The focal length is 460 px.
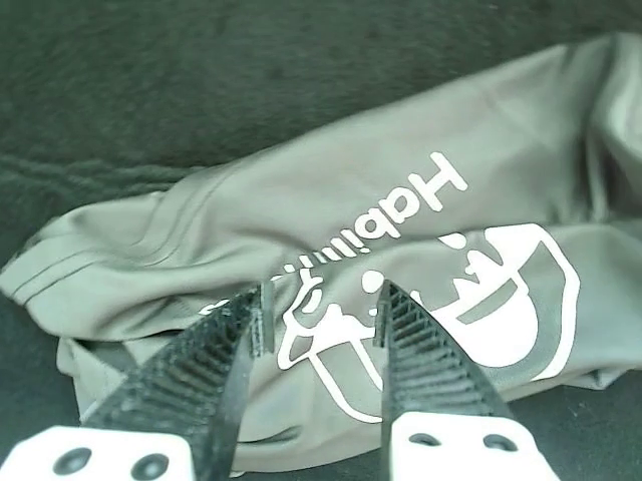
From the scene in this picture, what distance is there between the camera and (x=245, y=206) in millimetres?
202

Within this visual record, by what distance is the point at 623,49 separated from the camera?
0.188 meters

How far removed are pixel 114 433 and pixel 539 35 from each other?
206mm

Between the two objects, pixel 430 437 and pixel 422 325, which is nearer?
pixel 430 437

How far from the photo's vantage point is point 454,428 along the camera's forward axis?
0.256 ft

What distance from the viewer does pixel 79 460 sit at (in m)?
0.071

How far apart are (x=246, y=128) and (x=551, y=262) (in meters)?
0.153

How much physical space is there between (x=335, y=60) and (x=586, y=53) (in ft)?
0.346

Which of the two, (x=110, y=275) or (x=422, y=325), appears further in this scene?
(x=110, y=275)

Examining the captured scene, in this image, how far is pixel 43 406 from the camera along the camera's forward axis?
0.240 metres

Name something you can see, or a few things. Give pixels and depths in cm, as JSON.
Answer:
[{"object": "shirt", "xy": [401, 199], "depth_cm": 20.6}]

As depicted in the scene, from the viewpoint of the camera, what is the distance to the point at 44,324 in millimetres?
206

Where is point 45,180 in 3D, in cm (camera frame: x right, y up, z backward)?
(-12.4, 2.5, -21.5)

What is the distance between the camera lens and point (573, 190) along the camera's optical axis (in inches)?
8.29

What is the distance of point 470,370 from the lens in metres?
0.096

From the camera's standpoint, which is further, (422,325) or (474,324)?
(474,324)

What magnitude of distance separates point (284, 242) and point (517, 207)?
0.109 m

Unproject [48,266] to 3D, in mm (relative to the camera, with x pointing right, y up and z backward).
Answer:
(-116, -14, -204)
